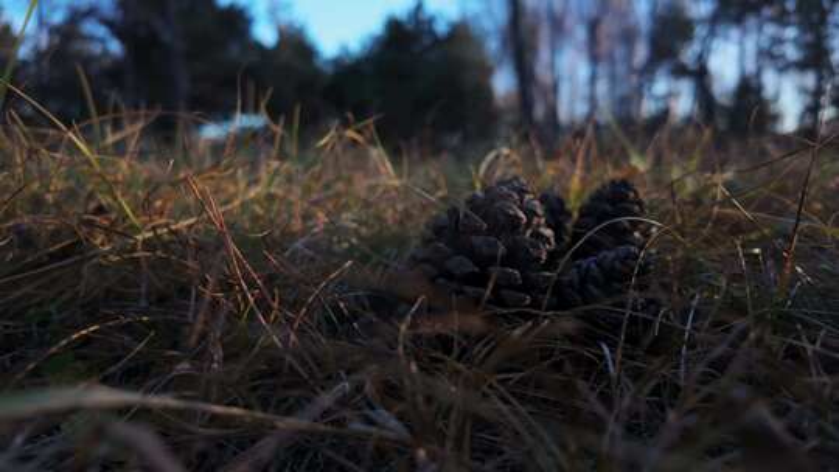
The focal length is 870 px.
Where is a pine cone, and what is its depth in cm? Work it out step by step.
Location: (491, 246)
Opposite edges: (410, 264), (560, 216)
Span in pixels = sqrt((560 - 410)^2 + (264 - 216)^2) = 157 px
Physical span ≈ 5.0 cm
Distance = focal length * physical span / span in pixels = 870 * 5.0 / 157 = 27.7 cm
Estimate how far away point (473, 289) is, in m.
0.273
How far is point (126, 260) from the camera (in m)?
0.285
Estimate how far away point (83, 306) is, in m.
0.283
